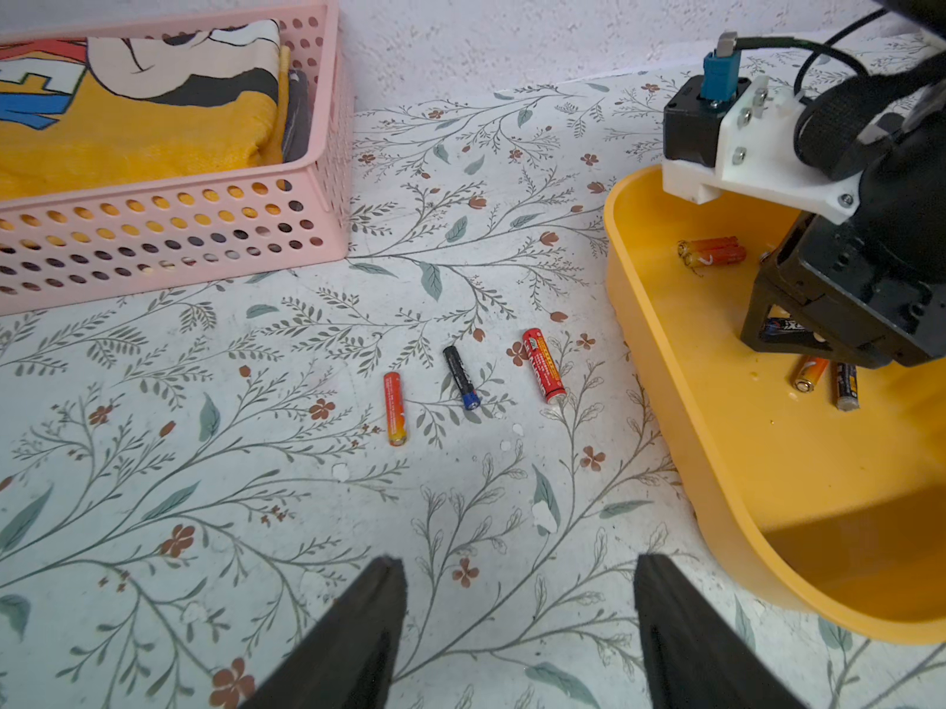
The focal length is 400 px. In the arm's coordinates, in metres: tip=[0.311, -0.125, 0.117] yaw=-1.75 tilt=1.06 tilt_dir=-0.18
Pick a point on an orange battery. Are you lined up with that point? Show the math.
Orange battery: at (393, 392)
Spot straight below the gripper: (532, 605)
Error right in the image ≈ -0.082 m
Error up in the image ≈ 0.104 m
Image right, in the arm's axes = (cos(yaw), sin(yaw)) = (cos(-1.75), sin(-1.75)) = (-0.178, -0.984)
Image up, in the arm's axes = (-sin(yaw), cos(yaw)) = (0.984, -0.178)
Move = error right × image right + error up × image up = -0.082 × (-0.178, -0.984) + 0.104 × (0.984, -0.178) = (0.117, 0.062) m
Goal = tip + move = (0.311, -0.125) + (0.117, 0.062) = (0.428, -0.063) m
Distance to move = √(0.117² + 0.062²) = 0.132 m
Lined up (within 0.02 m)? 0.132 ≥ 0.02, so no
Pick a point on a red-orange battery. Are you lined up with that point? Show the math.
Red-orange battery: at (543, 363)
Spot straight below the gripper: (532, 605)
Error right in the image ≈ 0.008 m
Error up in the image ≈ 0.121 m
Image right, in the arm's axes = (cos(yaw), sin(yaw)) = (cos(-1.75), sin(-1.75)) = (-0.178, -0.984)
Image up, in the arm's axes = (-sin(yaw), cos(yaw)) = (0.984, -0.178)
Move = error right × image right + error up × image up = 0.008 × (-0.178, -0.984) + 0.121 × (0.984, -0.178) = (0.118, -0.029) m
Goal = tip + move = (0.311, -0.125) + (0.118, -0.029) = (0.429, -0.154) m
Distance to move = √(0.118² + (-0.029)²) = 0.122 m
Lined up (within 0.02 m)? 0.122 ≥ 0.02, so no
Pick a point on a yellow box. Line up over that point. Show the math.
Yellow box: at (925, 515)
Spot straight below the gripper: (532, 605)
Error right in the image ≈ 0.205 m
Error up in the image ≈ 0.036 m
Image right, in the arm's axes = (cos(yaw), sin(yaw)) = (cos(-1.75), sin(-1.75)) = (-0.178, -0.984)
Image up, in the arm's axes = (-sin(yaw), cos(yaw)) = (0.984, -0.178)
Move = error right × image right + error up × image up = 0.205 × (-0.178, -0.984) + 0.036 × (0.984, -0.178) = (-0.001, -0.208) m
Goal = tip + move = (0.311, -0.125) + (-0.001, -0.208) = (0.310, -0.333) m
Distance to move = √((-0.001)² + (-0.208)²) = 0.208 m
Already lined up (within 0.02 m)? 0.208 ≥ 0.02, so no
